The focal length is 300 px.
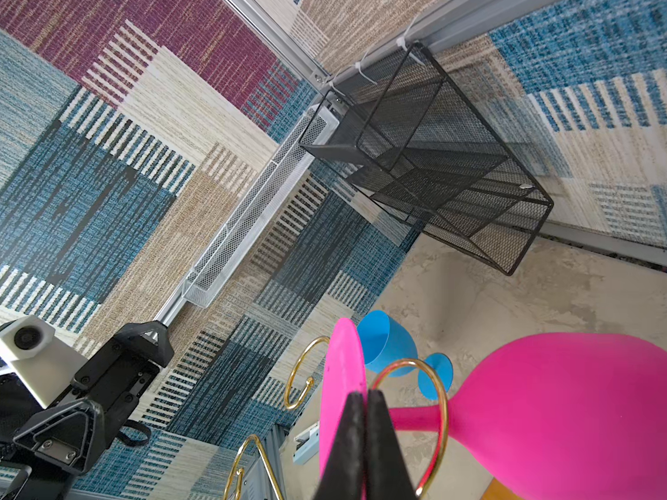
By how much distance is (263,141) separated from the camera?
2.232 ft

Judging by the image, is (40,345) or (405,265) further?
(405,265)

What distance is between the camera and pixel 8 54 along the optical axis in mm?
537

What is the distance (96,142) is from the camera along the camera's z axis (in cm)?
60.0

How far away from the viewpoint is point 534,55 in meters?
0.278

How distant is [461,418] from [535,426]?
1.14 inches

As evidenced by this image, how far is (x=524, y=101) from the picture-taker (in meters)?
0.337

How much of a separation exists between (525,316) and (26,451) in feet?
2.139

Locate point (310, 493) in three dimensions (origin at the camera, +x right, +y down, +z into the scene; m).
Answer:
(-0.042, 0.462, 0.641)

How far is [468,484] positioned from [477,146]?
46.0 cm

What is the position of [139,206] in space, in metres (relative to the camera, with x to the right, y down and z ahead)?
(-0.382, -0.082, 0.648)

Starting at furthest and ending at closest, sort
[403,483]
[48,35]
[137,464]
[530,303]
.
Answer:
[137,464] → [48,35] → [530,303] → [403,483]

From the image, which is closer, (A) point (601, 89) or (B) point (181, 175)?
(A) point (601, 89)

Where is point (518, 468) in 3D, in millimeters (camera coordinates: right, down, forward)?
(76, 84, 119)

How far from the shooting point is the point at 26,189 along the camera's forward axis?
1.940ft

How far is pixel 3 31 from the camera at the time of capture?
0.529 m

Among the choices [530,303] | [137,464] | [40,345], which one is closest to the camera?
[40,345]

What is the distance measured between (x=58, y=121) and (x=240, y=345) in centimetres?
54.6

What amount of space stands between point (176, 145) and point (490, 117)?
581 mm

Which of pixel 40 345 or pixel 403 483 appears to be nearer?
pixel 403 483

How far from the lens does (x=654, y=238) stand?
0.359 metres

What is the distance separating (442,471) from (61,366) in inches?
19.44

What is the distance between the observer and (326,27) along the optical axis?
0.482 m
